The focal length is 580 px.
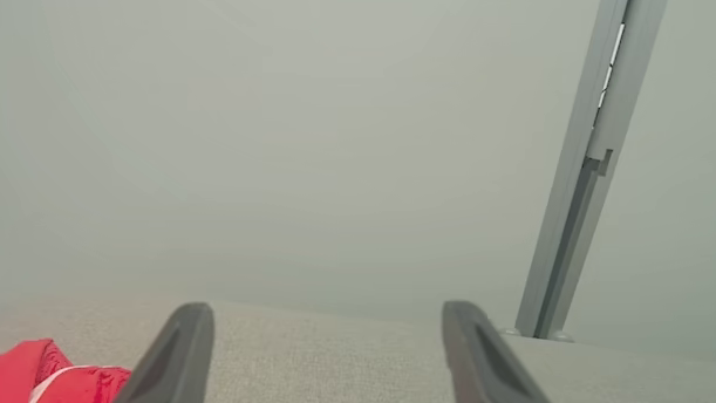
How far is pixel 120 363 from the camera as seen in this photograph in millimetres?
387

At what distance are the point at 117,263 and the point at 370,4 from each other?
19.02 inches

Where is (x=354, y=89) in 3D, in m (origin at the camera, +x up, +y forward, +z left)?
(0.133, 0.705, 0.005)

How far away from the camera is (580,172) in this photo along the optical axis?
740mm

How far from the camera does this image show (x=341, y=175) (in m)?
0.737

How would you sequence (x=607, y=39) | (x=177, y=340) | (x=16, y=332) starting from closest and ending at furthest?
(x=177, y=340) → (x=16, y=332) → (x=607, y=39)

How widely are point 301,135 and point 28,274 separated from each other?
1.494 ft

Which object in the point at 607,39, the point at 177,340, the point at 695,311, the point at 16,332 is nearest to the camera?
the point at 177,340

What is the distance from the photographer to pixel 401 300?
784mm

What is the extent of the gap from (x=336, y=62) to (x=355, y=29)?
1.69 inches

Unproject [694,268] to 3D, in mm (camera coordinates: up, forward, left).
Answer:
(-88, 759, -436)

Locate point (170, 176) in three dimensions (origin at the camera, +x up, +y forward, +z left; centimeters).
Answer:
(3.2, 74.8, 24.5)

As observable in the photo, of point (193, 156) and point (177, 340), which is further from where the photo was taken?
point (193, 156)

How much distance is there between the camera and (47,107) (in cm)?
72.3

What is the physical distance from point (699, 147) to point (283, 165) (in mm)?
509

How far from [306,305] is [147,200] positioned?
256mm

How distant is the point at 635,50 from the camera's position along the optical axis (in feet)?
2.260

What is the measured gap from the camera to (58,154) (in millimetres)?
745

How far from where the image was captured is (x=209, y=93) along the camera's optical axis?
0.713 meters

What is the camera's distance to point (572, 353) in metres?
0.476

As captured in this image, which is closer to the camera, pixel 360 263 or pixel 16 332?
pixel 16 332

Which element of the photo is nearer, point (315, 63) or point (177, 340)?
point (177, 340)

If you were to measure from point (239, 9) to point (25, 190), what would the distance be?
38.4 cm
